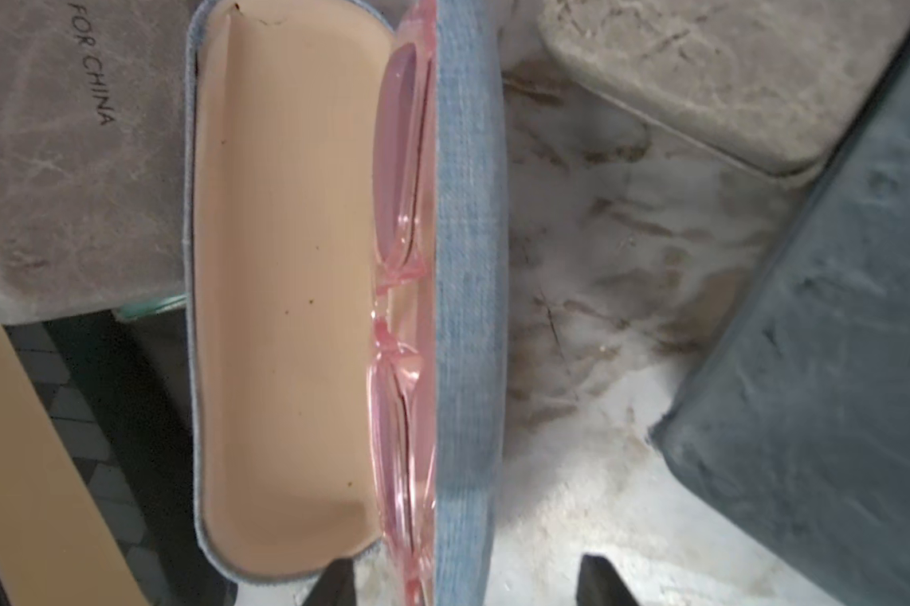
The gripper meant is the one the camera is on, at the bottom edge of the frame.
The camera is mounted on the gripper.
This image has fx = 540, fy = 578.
(1) Move the end effector until it points at the light blue case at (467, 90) — how far in each direction, sideways and vertical? Give it in inches. Digits only. Positive means right and down.
Solution: (-0.1, -2.8)
(2) How far does the arm still need to advance before the fingertips are even with the light blue case? Give it in inches. Digits only.
Solution: 1.9
